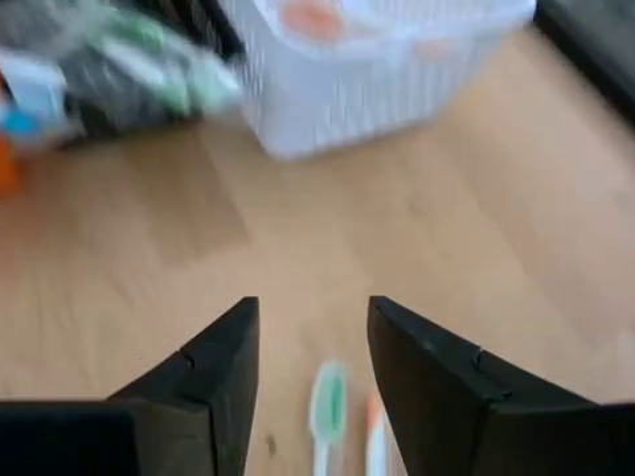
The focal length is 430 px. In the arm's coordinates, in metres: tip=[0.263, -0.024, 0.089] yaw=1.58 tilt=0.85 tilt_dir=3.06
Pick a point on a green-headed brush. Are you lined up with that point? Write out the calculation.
Green-headed brush: at (327, 403)
Where the gripper would land if lowered straight down: (271, 375)
Error right in the picture ≈ 0.024 m
Error up in the picture ≈ -0.012 m
Picture right, in the arm's axes = (cos(yaw), sin(yaw)) = (cos(1.58), sin(1.58)) = (-0.009, 1.000)
Picture up, in the arm's axes = (-sin(yaw), cos(yaw)) = (-1.000, -0.009)
Move = error right · picture right + error up · picture up = 0.024 · (-0.009, 1.000) + (-0.012) · (-1.000, -0.009) = (0.012, 0.024) m
New position = tip + move = (0.263, -0.024) + (0.012, 0.024) = (0.275, 0.000) m
Distance to move = √(0.012² + 0.024²) = 0.027 m
Lined up (within 0.02 m)? 0.027 ≥ 0.02, so no
